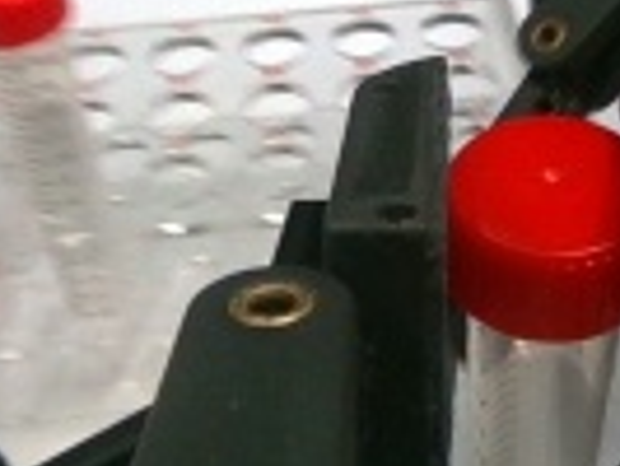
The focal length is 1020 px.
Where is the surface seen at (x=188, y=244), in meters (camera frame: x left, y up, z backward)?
(0.026, -0.002, -0.239)

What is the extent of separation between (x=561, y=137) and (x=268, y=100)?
176 millimetres

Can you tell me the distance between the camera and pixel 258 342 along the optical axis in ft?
0.227

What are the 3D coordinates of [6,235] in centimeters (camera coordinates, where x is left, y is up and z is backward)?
(6.6, 0.0, -23.7)

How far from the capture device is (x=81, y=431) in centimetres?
28.1

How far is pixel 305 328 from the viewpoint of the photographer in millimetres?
70

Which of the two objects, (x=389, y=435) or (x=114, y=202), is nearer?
(x=389, y=435)

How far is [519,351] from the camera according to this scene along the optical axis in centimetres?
8.9

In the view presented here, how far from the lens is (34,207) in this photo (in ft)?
0.783

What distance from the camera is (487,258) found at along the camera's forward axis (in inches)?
3.29

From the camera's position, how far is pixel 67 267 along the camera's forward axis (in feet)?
0.794

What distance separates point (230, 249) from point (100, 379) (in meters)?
0.063

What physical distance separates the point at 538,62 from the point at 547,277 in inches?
2.80

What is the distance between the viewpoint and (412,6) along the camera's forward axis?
0.280 metres
